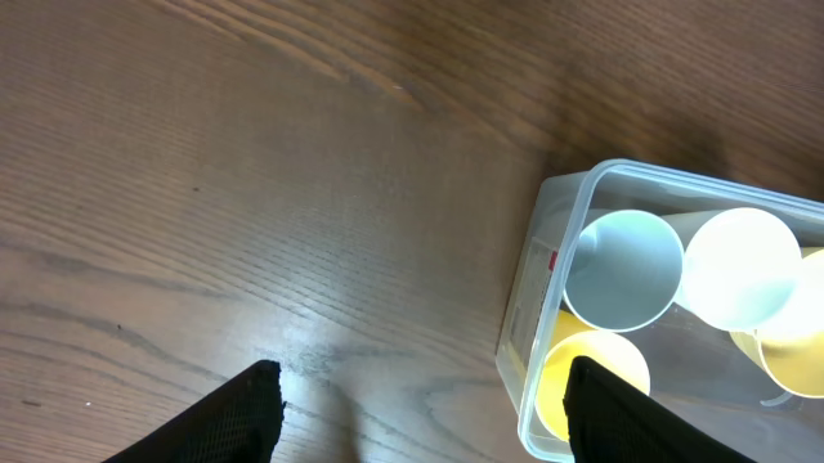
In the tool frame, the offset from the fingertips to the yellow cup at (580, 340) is 0.11 m to the right, 0.12 m down and 0.15 m forward.
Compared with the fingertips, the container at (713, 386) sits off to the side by 0.27 m to the right.
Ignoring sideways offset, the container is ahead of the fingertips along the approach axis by 0.20 m.
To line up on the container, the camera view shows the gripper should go down.
